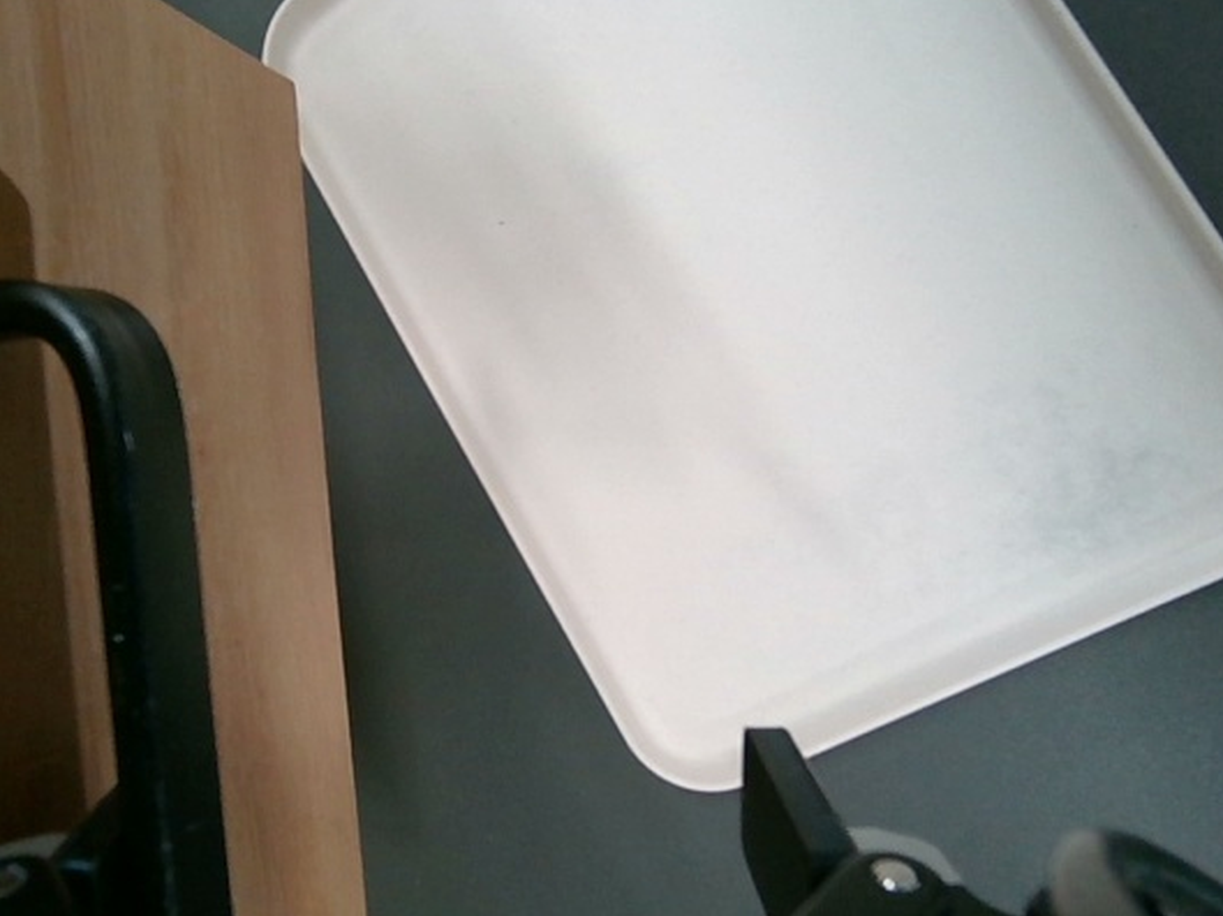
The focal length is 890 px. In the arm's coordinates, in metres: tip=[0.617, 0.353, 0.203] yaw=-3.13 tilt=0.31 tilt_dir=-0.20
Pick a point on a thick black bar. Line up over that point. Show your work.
Thick black bar: at (174, 866)
Where the gripper would land: (667, 533)
Gap right in the picture ~ -0.019 m
Gap up in the picture ~ 0.003 m
Picture right, in the arm's axes = (cos(yaw), sin(yaw)) = (cos(-3.13), sin(-3.13)) = (-1.000, -0.012)
Picture up, in the arm's axes = (-sin(yaw), cos(yaw)) = (0.012, -1.000)
Move = gap right * picture right + gap up * picture up = -0.019 * (-1.000, -0.012) + 0.003 * (0.012, -1.000) = (0.019, -0.003) m
Goal = tip + move = (0.617, 0.353) + (0.019, -0.003) = (0.636, 0.350) m
Length of the move = sqrt(0.019**2 + (-0.003)**2) = 0.019 m
Lined up to begin with (within 0.02 m)? 0.019 < 0.02, so yes
